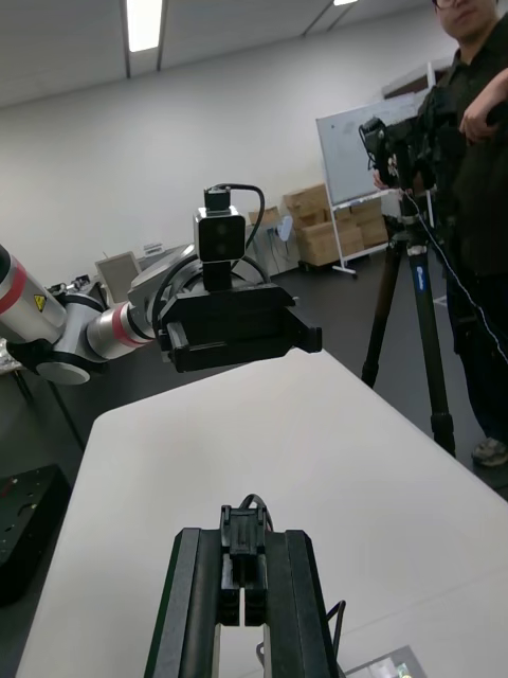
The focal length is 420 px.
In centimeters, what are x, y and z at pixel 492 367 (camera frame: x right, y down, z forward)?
(79.3, 8.7, 133.9)

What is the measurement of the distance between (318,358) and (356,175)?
3977mm

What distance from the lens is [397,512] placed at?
63.2 centimetres

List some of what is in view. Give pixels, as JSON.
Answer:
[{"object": "plug", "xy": [241, 529]}]

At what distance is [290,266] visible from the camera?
5579 millimetres

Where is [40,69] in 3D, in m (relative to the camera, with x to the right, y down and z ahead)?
(-1.978, -2.585, 3.926)

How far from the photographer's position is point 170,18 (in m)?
3.758

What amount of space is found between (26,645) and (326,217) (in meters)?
5.129

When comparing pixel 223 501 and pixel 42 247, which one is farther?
pixel 42 247

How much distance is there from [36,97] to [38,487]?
14.114ft

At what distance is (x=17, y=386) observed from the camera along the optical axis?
3.994 m

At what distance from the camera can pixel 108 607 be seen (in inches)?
23.76

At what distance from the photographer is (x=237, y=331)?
0.359m

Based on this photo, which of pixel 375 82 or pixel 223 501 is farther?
pixel 375 82

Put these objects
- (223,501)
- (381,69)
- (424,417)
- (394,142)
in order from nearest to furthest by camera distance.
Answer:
(223,501) → (394,142) → (424,417) → (381,69)

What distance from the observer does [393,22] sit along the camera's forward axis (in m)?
4.944

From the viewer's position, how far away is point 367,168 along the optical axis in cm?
458.8

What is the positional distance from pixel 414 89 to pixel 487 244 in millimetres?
4772
